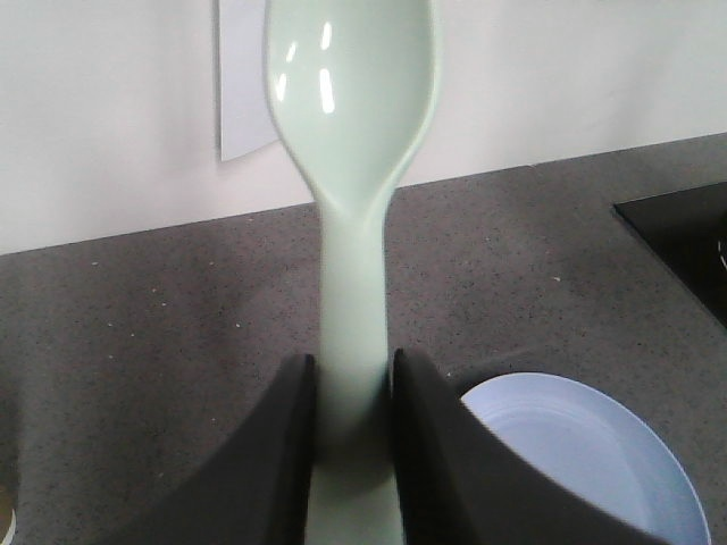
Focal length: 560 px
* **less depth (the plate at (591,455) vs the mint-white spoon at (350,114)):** The mint-white spoon.
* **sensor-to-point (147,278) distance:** 573 millimeters.
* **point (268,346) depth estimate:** 536 millimeters.
